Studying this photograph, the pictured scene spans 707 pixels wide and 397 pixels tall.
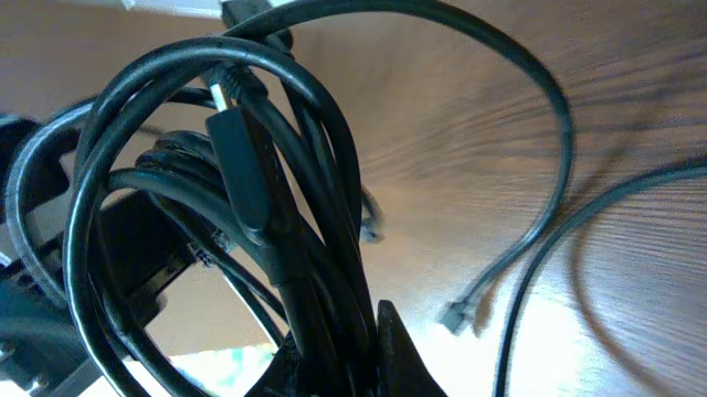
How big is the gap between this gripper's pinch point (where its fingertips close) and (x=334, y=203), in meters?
0.04

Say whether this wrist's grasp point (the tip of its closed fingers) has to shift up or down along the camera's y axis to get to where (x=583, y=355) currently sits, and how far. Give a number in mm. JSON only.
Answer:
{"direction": "down", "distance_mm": 39}

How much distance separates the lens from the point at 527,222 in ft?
0.64

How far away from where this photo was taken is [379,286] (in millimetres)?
401

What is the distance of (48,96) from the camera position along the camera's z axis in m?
0.75

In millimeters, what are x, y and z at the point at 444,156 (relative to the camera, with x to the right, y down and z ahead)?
(71, -31, 269)

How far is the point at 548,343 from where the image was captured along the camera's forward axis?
0.18 metres

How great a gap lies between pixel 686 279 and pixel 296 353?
0.14 meters

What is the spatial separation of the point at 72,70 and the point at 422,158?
846mm

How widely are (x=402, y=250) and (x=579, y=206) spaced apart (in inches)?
7.59

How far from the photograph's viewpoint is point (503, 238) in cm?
21.3

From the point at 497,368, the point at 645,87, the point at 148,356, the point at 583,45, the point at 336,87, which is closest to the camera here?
the point at 148,356

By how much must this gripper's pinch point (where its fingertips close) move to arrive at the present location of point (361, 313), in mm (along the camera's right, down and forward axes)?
(3, -10, -18)

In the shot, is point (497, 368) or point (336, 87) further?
point (336, 87)

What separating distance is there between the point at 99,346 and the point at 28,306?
0.08 meters

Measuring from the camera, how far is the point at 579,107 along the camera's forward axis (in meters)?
0.16

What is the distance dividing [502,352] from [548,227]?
84 mm

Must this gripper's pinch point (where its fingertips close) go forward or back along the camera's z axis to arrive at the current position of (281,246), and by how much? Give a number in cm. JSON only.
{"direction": "back", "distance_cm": 2.5}

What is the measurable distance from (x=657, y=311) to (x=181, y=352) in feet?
3.07

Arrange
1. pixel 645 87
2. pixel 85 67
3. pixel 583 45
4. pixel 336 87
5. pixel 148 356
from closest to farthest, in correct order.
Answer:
pixel 148 356, pixel 645 87, pixel 583 45, pixel 336 87, pixel 85 67

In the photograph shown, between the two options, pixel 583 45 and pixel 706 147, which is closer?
pixel 706 147

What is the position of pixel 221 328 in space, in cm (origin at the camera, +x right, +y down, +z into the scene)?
(-31.6, 32.2, 87.5)

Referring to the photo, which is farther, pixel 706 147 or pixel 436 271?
pixel 436 271

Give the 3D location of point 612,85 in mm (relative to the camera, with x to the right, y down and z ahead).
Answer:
(109, -47, 148)

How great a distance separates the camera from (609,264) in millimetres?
152

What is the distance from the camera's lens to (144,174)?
8.9 cm

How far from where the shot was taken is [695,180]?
0.401ft
